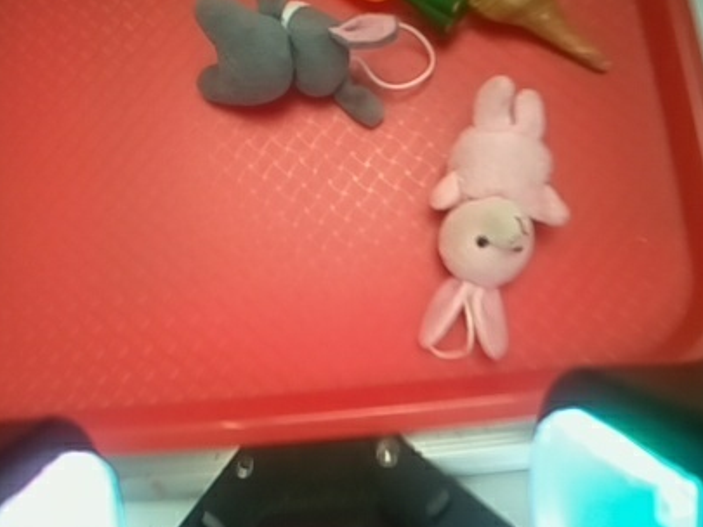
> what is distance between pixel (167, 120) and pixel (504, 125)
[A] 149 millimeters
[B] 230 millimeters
A
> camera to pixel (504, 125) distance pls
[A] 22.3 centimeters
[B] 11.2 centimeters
A
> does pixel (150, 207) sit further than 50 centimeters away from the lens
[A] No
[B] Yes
A
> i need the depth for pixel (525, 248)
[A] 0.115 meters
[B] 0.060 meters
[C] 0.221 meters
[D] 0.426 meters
C
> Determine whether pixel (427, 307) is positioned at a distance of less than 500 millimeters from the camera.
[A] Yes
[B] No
A
